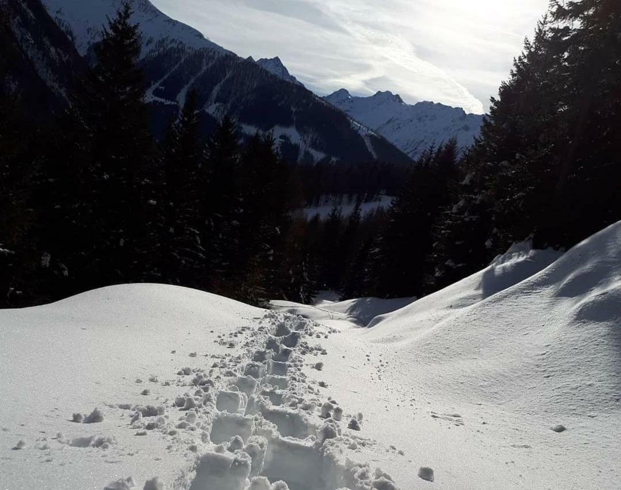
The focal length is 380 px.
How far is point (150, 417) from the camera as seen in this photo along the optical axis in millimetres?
4215

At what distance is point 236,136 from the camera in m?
26.7

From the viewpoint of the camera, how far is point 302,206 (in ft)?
230

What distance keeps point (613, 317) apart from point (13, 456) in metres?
9.38

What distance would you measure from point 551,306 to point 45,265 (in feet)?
55.3

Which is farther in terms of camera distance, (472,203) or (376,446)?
(472,203)

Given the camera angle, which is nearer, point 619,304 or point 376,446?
point 376,446

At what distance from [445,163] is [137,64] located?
72.3 feet

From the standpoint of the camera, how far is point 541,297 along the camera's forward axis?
9789 mm

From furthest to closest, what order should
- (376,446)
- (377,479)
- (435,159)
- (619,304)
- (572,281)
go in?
(435,159)
(572,281)
(619,304)
(376,446)
(377,479)

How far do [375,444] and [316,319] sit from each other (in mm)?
18956

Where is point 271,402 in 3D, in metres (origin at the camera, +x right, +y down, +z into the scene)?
(-0.54, 2.17, 5.25)

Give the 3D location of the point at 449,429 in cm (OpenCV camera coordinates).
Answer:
(210, 278, 572)

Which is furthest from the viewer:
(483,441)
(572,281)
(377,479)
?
(572,281)

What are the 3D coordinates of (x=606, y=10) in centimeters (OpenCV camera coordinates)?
(1052, -835, 1350)

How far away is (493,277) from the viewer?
45.3 ft

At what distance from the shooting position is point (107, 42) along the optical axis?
54.5 feet

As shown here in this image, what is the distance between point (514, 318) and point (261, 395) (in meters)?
7.15

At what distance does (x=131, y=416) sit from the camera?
13.6 ft

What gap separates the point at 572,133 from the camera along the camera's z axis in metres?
14.7

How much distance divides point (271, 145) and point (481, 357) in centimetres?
2319

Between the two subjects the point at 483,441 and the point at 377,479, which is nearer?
the point at 377,479

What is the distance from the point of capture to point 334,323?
20.3m
